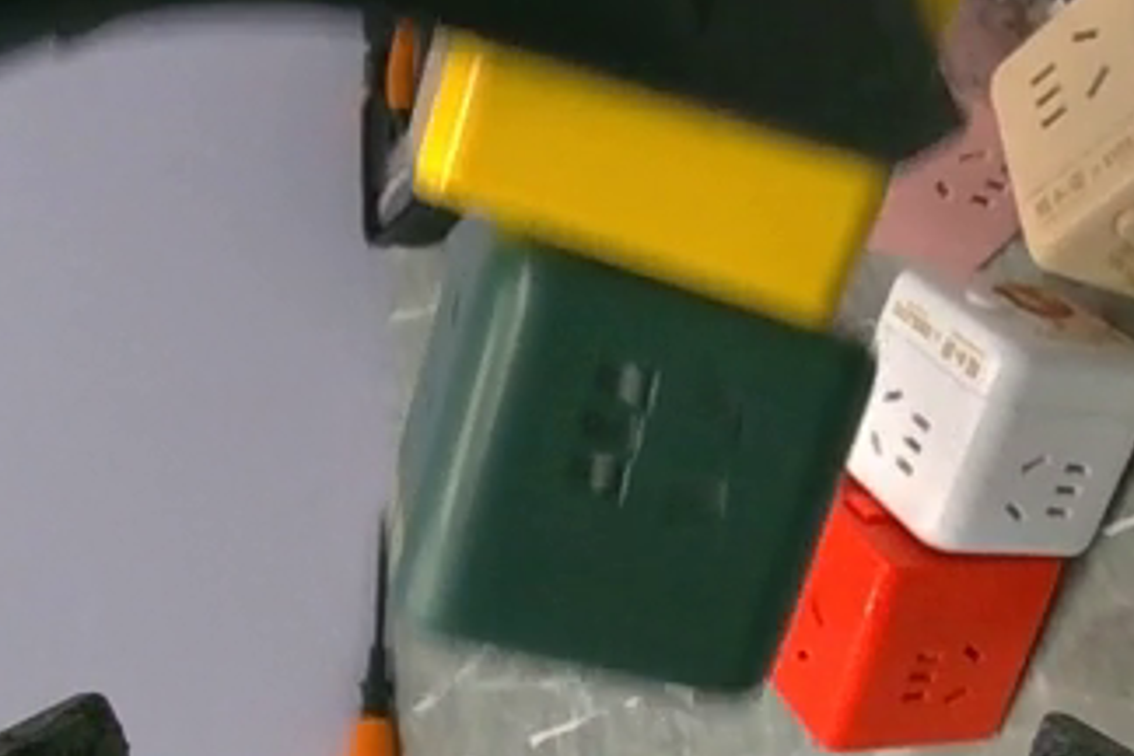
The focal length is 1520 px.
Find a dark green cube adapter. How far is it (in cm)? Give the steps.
Location: (631, 414)
Endpoints: (563, 658), (669, 288)
Size in pixels = √((669 − 563)² + (658 − 288)²) = 385 px
True size ≈ 5.2 cm
Distance from the camera = focal length × true size ÷ size in pixels = 1520 × 5.2 ÷ 385 = 20.5 cm
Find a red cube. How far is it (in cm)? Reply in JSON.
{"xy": [911, 642], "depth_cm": 39.5}
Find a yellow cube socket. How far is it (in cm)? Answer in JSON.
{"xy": [621, 173], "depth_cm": 18.7}
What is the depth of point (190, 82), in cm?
85.3
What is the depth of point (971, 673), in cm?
41.1
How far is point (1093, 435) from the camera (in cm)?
38.1
